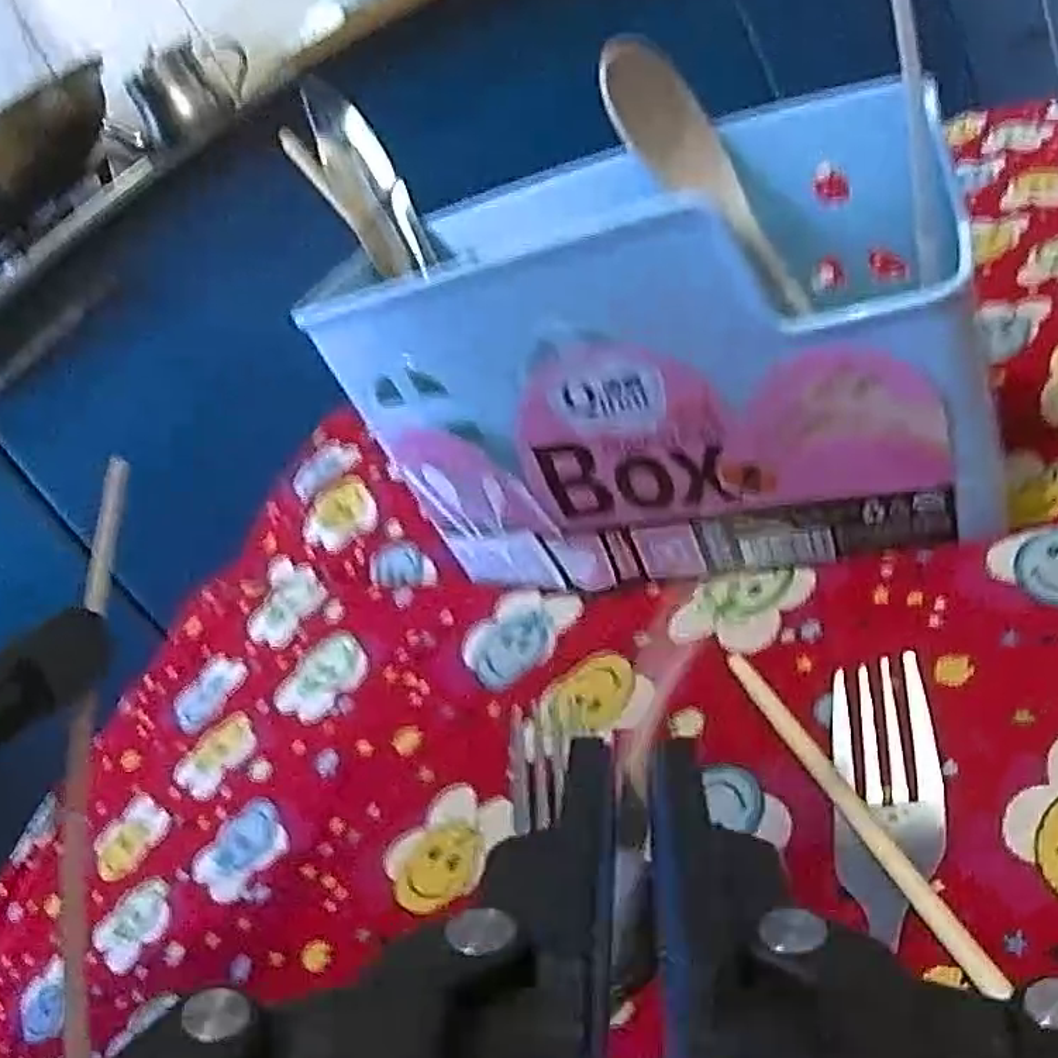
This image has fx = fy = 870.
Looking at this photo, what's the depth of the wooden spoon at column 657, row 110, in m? 0.211
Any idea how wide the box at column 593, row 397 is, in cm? 12.8
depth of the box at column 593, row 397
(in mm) 219
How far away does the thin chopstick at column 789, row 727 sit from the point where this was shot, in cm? 18.9
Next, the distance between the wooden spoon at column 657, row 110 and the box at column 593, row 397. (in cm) 8.1
